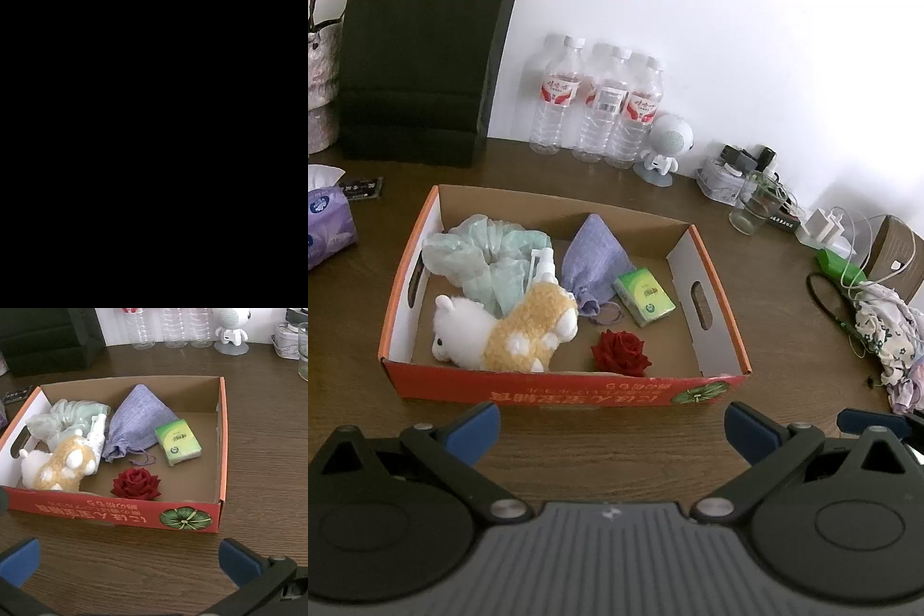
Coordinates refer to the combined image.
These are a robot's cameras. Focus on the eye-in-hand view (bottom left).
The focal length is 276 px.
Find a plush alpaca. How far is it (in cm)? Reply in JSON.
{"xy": [60, 467], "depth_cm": 34.9}
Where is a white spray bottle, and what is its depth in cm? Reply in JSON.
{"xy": [97, 433], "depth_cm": 41.1}
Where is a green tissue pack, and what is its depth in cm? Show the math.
Pixel: (176, 441)
Endpoints: (161, 449), (194, 436)
Span in the image = sqrt((194 - 161)^2 + (449 - 436)^2) = 35 px
True span ≈ 5.3 cm
Depth = focal length * true span / span in the image = 276 * 5.3 / 35 = 41.8 cm
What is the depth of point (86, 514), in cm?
34.8
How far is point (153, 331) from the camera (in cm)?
61.7
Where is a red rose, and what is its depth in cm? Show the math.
Pixel: (135, 484)
Endpoints: (113, 481), (158, 485)
Span in the image = sqrt((158 - 113)^2 + (485 - 481)^2) = 45 px
True span ≈ 6.1 cm
Depth = focal length * true span / span in the image = 276 * 6.1 / 45 = 37.4 cm
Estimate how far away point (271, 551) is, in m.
0.289
